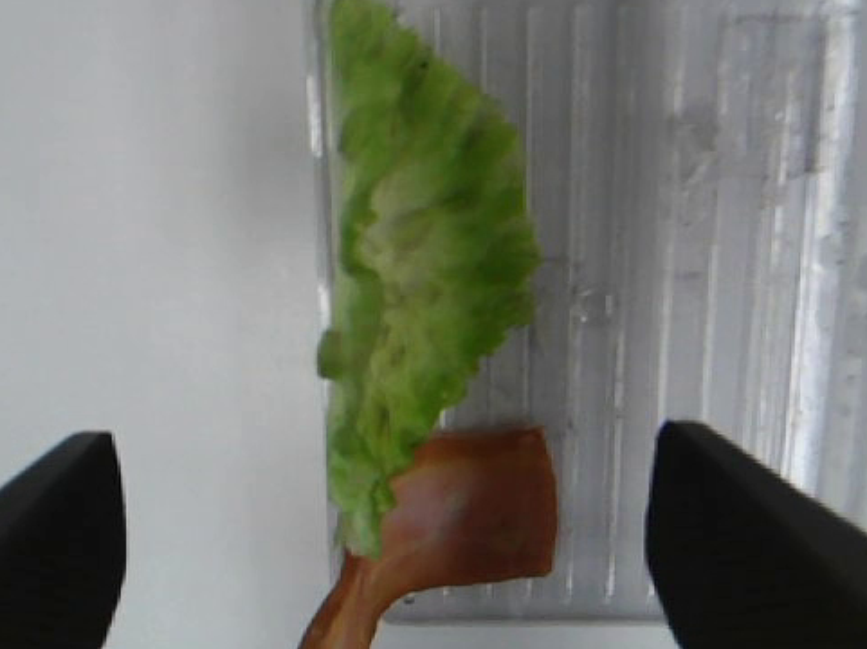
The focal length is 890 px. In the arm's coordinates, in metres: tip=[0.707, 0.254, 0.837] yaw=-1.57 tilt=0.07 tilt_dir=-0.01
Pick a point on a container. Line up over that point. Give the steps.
Container: pixel (723, 62)
Spot straight below the gripper: (376, 276)
Offset right in the image ≈ 0.082 m
Offset up in the image ≈ 0.050 m
Image right, in the arm's axes = (cos(yaw), sin(yaw)) = (cos(-1.57), sin(-1.57)) = (0.001, -1.000)
Image up, in the arm's axes = (-sin(yaw), cos(yaw)) = (1.000, 0.001)
Move = offset right · image right + offset up · image up = 0.082 · (0.001, -1.000) + 0.050 · (1.000, 0.001) = (0.050, -0.082) m
New position = tip + move = (0.707, 0.254) + (0.050, -0.082) = (0.757, 0.172) m
Length of the move = √(0.050² + (-0.082)²) = 0.096 m
Lined up before the move (within 0.02 m)? 0.096 ≥ 0.02, so no
